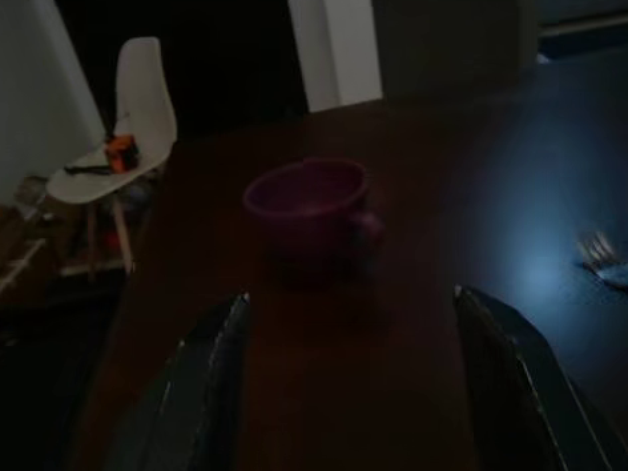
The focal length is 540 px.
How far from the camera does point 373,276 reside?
0.377 metres

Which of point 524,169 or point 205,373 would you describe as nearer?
point 205,373

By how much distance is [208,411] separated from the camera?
0.249ft

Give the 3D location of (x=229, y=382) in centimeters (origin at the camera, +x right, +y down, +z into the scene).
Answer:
(-1.4, 2.4, 8.8)

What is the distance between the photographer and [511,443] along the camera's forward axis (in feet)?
0.263

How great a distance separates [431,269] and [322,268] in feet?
0.244

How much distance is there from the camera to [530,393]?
0.253 ft

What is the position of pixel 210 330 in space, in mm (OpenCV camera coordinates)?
(-17, 16, 93)

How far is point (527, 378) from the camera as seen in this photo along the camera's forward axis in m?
0.079

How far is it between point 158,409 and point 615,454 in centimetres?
6.0

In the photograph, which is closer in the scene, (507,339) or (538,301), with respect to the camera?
(507,339)

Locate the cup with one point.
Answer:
(312, 204)

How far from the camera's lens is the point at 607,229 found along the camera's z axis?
0.381 m

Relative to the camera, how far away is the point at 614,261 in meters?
0.349

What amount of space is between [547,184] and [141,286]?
1.114ft

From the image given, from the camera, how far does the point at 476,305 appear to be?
0.329 feet

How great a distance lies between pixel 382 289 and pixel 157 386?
0.292m

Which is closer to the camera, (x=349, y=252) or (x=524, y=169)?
(x=349, y=252)
